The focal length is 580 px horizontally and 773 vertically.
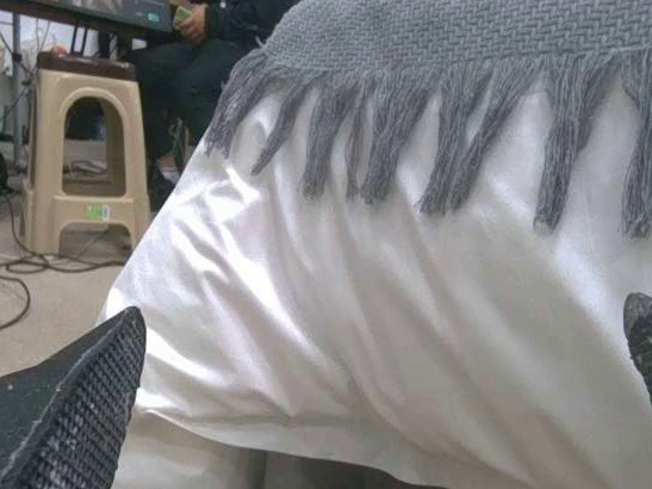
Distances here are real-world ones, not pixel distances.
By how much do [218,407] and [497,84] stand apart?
0.27 metres

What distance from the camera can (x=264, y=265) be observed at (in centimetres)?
45.4

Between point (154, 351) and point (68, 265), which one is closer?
point (154, 351)

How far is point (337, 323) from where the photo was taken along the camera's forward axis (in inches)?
16.59

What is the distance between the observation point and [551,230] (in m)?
0.32

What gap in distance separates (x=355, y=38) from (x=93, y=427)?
1.198 ft

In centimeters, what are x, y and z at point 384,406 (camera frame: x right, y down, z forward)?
(4.2, 8.7, 40.9)

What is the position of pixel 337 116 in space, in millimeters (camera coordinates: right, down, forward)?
(9, -69, 430)

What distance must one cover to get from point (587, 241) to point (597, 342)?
0.135 ft

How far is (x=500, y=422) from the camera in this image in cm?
35.0

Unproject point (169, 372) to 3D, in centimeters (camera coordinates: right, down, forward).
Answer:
(-12.4, 7.6, 45.6)

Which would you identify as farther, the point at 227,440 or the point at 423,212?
the point at 227,440

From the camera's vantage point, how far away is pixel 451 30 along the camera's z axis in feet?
1.26

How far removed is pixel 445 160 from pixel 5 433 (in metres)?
0.31

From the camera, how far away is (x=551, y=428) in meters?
0.33

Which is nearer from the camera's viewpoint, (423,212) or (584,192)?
(584,192)

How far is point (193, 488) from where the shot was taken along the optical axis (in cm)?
48.2

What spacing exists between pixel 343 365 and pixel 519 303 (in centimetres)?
14.4

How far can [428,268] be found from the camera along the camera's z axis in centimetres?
37.0

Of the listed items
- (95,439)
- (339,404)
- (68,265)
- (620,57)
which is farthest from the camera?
(68,265)

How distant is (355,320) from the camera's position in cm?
41.1

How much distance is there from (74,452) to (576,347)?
0.28 meters

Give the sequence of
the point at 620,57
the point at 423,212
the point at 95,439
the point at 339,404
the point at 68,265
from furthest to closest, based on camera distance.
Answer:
the point at 68,265
the point at 339,404
the point at 423,212
the point at 620,57
the point at 95,439
